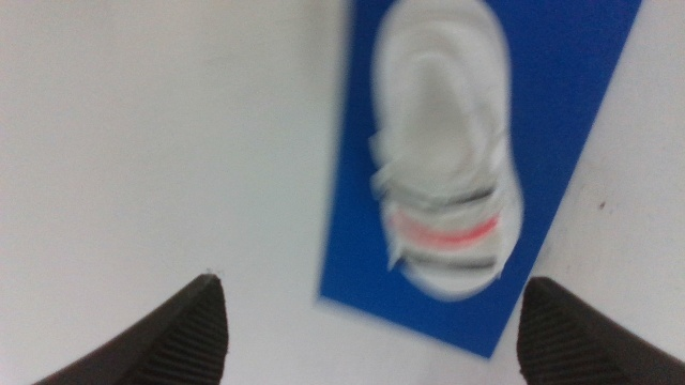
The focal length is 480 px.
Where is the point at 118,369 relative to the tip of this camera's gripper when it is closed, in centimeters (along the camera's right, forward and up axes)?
(-4.2, -4.1, 0.3)

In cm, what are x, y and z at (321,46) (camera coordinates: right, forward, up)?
(-1.0, 21.9, 6.5)

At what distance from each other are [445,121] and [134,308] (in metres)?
0.238

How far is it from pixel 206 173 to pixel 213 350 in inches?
6.10

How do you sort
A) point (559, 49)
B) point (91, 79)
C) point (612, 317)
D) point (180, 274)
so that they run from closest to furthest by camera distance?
point (559, 49) → point (612, 317) → point (91, 79) → point (180, 274)

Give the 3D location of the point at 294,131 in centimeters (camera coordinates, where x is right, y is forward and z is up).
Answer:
(-2.4, 23.8, 3.0)

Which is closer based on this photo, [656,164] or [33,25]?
[656,164]

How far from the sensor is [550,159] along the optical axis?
0.204m

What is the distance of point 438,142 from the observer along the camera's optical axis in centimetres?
20.7

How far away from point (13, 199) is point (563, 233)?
321 millimetres

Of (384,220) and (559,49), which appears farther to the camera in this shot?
(384,220)

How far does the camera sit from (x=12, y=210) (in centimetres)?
31.3

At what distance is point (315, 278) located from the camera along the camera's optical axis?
0.877 feet

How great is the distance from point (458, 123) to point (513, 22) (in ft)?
0.142

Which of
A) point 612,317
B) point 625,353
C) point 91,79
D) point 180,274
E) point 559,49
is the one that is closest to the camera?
point 625,353

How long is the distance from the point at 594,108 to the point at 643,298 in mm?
93

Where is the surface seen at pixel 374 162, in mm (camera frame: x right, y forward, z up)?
(15, 229, 14)

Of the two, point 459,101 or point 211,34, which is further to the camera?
point 211,34

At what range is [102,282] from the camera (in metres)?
0.316

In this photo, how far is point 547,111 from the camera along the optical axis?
0.198m

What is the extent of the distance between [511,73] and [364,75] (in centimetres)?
6.1

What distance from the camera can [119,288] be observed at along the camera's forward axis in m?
0.314

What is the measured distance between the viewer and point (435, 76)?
0.198 meters

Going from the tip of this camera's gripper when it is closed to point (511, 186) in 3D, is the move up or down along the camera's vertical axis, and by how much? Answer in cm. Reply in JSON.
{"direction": "up", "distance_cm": 3.4}

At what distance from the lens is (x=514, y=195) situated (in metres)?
0.211

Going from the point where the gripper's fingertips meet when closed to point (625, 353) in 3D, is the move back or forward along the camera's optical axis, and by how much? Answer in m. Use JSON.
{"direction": "back", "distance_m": 0.035}

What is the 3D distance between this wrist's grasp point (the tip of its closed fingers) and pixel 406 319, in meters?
0.148
